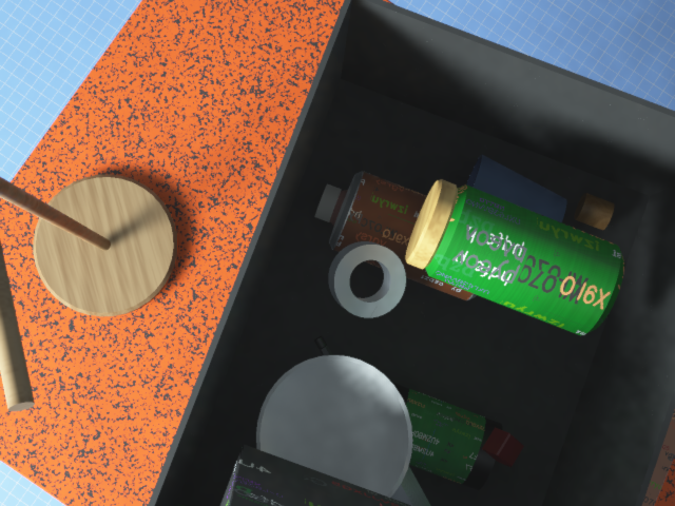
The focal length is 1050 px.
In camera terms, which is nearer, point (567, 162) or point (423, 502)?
point (423, 502)

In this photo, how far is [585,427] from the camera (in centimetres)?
85.3

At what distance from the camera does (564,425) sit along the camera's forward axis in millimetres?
901

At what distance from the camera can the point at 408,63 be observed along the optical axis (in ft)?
2.65

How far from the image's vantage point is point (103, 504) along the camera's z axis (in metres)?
0.88

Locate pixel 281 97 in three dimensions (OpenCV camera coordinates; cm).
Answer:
(-5.0, -13.7, 92.3)

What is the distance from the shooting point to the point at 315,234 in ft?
2.98

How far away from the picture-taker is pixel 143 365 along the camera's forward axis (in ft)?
2.94

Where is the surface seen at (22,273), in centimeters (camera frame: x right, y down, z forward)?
(-27.1, 1.8, 90.0)

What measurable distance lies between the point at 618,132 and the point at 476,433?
0.26m

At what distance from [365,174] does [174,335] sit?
0.744 ft

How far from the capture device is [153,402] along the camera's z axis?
2.933 feet

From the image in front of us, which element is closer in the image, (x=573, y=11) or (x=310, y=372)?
(x=310, y=372)

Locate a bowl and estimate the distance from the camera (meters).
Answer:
[339, 423], 0.789 meters

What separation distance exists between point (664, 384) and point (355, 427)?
0.738 ft

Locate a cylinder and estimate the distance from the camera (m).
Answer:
(594,211), 0.895 m

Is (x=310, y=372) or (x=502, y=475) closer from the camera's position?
(x=310, y=372)

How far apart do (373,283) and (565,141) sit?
20.1cm

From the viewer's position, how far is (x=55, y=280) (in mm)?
887

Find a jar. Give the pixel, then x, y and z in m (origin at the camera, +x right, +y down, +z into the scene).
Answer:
[516, 257], at (0.124, 0.003, 0.726)
